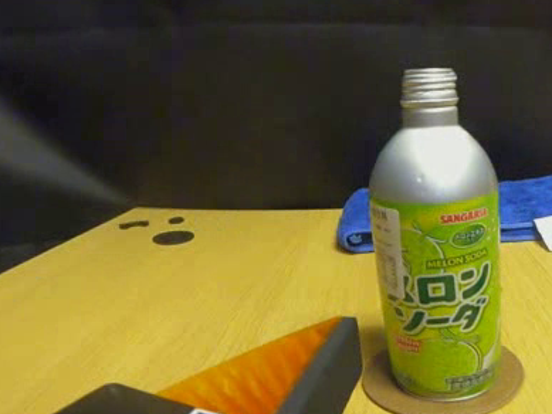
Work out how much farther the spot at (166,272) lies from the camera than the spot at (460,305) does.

290 millimeters.

